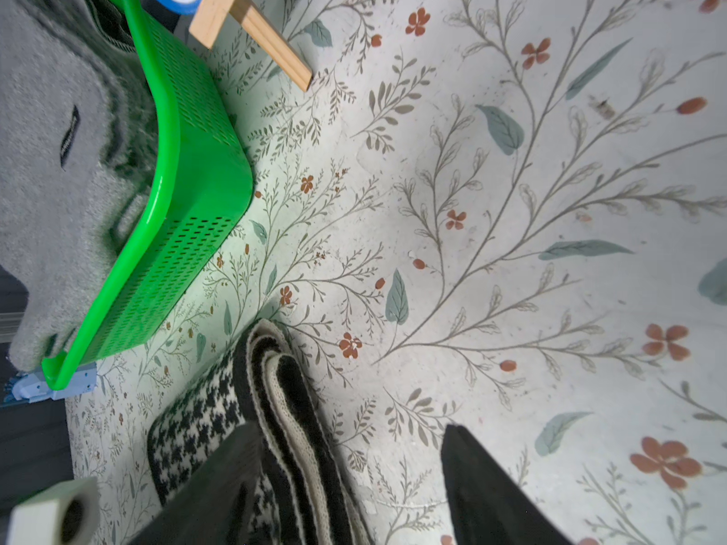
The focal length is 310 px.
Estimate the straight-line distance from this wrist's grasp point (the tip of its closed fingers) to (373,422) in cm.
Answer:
13.0

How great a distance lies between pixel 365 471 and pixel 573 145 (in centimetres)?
22.6

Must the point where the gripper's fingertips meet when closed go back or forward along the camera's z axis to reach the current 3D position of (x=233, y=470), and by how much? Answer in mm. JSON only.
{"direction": "back", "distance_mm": 19}

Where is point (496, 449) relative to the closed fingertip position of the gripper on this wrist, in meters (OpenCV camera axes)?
(0.075, 0.041, 0.075)

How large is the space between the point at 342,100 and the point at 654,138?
0.192 meters

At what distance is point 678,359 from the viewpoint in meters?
0.133

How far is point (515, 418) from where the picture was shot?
0.167 m

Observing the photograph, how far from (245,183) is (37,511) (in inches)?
9.26

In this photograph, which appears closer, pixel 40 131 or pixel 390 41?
pixel 390 41

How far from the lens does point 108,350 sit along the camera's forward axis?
0.337 m

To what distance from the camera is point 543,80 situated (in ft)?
0.539

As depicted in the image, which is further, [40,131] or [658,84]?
[40,131]

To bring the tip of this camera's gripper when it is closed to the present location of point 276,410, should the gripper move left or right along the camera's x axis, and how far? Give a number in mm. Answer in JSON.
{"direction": "left", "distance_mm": 57}

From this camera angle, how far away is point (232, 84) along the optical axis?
1.061 ft

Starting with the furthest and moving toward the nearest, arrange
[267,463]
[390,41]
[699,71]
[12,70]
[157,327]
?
1. [157,327]
2. [12,70]
3. [390,41]
4. [267,463]
5. [699,71]

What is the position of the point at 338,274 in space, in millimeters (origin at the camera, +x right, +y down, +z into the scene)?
(-20, 2, 239)

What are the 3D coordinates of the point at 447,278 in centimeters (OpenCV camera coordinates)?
(5.1, 0.3, 19.0)

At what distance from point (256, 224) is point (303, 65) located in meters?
0.137

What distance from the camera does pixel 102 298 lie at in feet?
0.798

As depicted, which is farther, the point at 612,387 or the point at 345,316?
the point at 345,316

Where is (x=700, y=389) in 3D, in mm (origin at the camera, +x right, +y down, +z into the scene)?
(137, 44, 130)

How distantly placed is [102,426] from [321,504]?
0.546 metres

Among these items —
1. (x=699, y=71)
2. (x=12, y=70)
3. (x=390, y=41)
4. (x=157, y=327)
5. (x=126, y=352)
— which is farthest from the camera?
(x=126, y=352)

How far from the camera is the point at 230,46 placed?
0.327 meters

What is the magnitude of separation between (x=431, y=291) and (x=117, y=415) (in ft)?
1.844

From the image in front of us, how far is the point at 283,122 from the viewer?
27.8 cm

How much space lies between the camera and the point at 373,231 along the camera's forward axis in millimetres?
222
